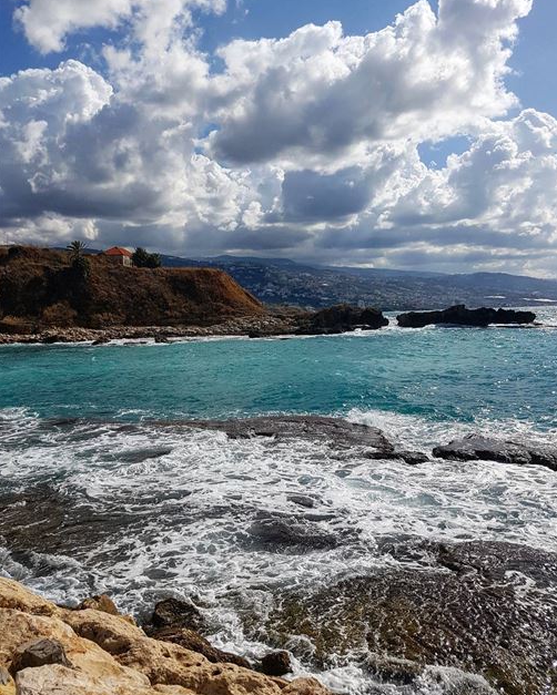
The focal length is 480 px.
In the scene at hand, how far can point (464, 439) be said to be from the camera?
19.8 meters

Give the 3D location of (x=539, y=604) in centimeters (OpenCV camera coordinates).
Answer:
(505, 498, 927)

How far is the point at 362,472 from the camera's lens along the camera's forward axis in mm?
16730

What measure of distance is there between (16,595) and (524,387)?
105ft

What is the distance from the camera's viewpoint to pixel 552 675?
745 centimetres

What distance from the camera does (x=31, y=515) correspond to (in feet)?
44.0

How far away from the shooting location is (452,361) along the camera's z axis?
46.1 meters

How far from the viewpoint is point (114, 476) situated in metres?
16.5

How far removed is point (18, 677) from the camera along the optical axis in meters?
4.10

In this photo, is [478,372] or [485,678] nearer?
[485,678]

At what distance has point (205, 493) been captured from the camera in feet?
49.0

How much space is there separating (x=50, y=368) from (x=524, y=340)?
63.4 m

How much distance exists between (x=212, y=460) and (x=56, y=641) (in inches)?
503

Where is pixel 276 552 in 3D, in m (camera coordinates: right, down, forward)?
(-0.04, 4.88, 11.41)

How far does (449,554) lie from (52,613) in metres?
8.37

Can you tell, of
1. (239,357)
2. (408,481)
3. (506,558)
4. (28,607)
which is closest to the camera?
(28,607)

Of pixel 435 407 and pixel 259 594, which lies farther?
pixel 435 407

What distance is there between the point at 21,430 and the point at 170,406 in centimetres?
790

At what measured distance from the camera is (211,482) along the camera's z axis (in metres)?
15.9

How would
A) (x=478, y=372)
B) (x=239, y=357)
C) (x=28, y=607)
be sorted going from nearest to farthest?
(x=28, y=607) < (x=478, y=372) < (x=239, y=357)

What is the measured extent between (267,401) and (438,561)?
1837 centimetres

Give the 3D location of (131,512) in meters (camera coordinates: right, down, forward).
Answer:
(-4.16, 4.68, 13.59)

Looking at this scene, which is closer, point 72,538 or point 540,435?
point 72,538
